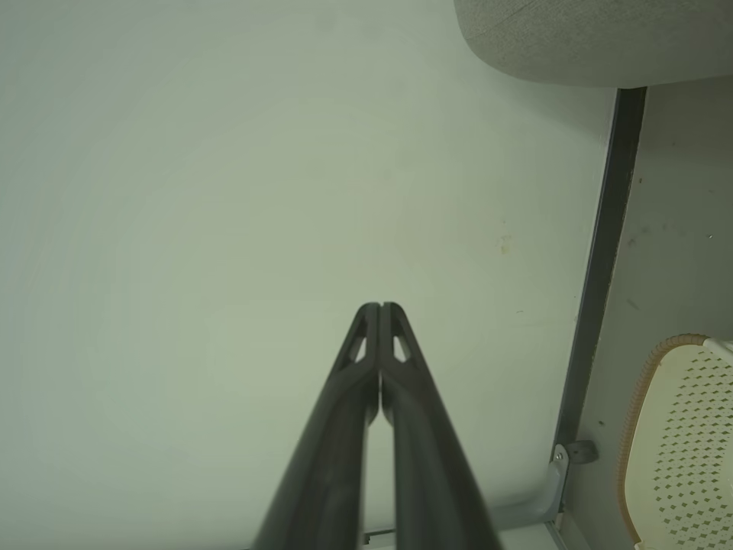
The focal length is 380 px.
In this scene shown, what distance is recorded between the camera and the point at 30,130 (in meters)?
0.482

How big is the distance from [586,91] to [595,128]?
2.20 inches

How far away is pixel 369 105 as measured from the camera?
0.508 metres

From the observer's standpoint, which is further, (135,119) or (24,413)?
(24,413)

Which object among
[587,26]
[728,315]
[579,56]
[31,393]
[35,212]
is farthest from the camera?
[31,393]

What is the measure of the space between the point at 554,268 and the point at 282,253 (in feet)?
1.469

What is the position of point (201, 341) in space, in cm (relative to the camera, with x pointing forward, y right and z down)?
(61.0, -26.2, 10.6)

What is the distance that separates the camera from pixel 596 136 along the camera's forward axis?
0.544 meters

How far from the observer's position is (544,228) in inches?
23.29

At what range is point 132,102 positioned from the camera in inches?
19.09

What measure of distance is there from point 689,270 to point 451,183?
0.354 meters

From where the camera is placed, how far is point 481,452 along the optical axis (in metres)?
0.760

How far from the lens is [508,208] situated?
0.575 metres

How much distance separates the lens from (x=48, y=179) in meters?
0.504

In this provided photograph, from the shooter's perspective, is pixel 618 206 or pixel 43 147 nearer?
pixel 43 147

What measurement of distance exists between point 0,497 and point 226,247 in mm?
657

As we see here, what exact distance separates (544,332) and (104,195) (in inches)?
28.29

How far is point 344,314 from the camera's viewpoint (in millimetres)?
615

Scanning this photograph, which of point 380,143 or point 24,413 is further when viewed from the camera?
point 24,413

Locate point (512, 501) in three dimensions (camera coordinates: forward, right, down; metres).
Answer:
(0.826, 0.349, 0.542)

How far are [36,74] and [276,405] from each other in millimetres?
558

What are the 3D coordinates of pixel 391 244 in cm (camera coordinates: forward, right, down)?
(58.2, 3.9, -4.6)

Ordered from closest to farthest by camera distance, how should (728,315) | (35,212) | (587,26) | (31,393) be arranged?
(587,26)
(728,315)
(35,212)
(31,393)
